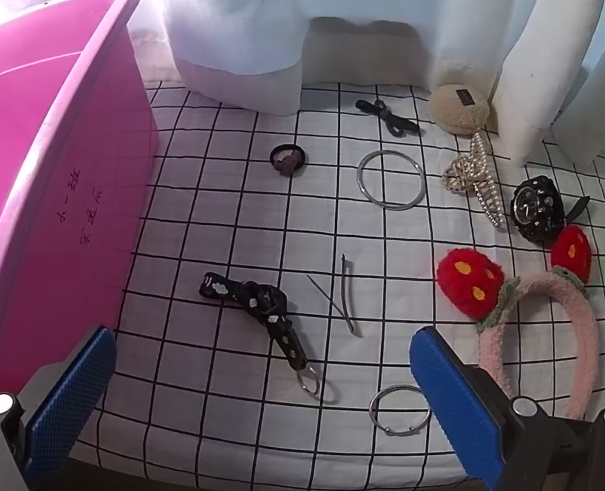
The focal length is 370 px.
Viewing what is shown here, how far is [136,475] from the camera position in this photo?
0.833 feet

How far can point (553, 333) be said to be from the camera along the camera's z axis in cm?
30.6

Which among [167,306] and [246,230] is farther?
[246,230]

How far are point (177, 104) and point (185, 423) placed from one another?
0.362 meters

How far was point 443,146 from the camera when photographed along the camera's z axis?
1.286ft

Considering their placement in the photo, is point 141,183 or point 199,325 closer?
point 199,325

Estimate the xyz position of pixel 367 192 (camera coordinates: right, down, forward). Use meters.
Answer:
(0.065, -0.052, 0.362)

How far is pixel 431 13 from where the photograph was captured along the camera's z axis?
31.6 centimetres

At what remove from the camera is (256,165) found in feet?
1.232

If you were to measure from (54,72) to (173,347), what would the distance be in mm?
322

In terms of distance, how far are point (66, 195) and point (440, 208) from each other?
335 millimetres

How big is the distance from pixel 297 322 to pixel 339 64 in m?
0.306

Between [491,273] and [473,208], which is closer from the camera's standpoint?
[491,273]

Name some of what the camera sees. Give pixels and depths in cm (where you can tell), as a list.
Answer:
- black strap (258, 310): 29.7 cm
- grid-patterned table (204, 208): 35.5 cm
- hair tie (286, 160)
- small ring (400, 410)
- large silver bangle (390, 178)
- hairpin (345, 292): 32.4 cm

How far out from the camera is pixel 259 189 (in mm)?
364

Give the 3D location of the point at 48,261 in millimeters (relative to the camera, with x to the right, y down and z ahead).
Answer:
(-153, 12, 184)

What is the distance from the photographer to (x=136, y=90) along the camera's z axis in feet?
0.963

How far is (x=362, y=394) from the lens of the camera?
0.287 m
